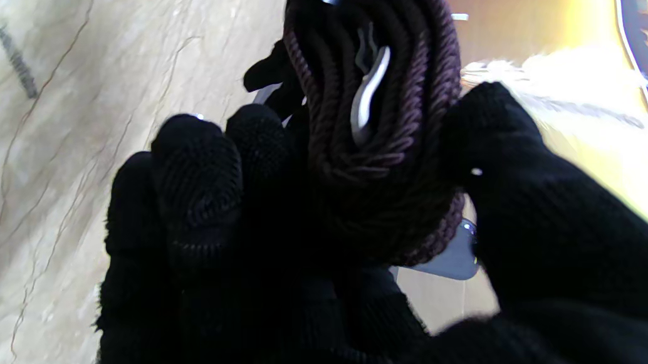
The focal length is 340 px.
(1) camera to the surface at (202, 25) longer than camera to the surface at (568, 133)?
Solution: no
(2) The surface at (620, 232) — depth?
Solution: Somewhere near 2.3 in.
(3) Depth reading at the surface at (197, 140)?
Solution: It's about 2.8 in away.
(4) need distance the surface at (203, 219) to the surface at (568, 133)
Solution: About 25.4 in apart.
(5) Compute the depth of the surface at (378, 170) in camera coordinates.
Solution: Roughly 3.3 in.
